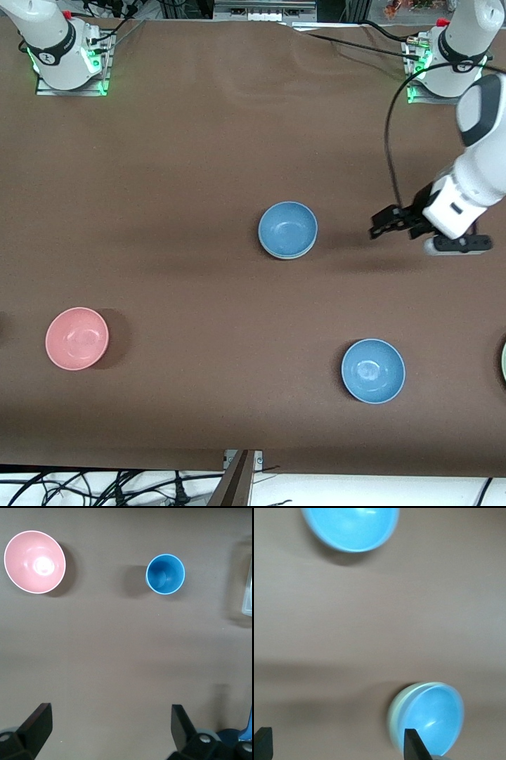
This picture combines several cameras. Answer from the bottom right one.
Input: How far laterally do the gripper fingers have to travel to be aligned with the green bowl @ (396, 710)?
Output: right 8.5 cm
Input: Forward gap along the gripper's axis between gripper tips and the green bowl @ (396, 710)?
Output: about 21.6 cm
